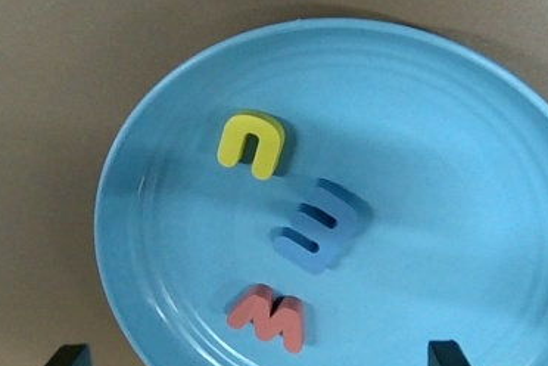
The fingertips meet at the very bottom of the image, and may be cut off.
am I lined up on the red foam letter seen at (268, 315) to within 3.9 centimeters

yes

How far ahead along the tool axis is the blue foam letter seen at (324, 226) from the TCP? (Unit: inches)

about 2.5 inches

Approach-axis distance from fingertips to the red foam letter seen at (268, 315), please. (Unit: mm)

about 80 millimeters

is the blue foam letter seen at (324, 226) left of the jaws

no

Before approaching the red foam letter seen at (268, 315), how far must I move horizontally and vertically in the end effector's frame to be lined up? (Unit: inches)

left: 0.1 inches and down: 1.0 inches

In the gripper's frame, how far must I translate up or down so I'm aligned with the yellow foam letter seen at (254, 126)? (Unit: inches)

up: 2.3 inches

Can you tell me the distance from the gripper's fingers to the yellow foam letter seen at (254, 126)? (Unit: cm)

about 8.5 centimeters

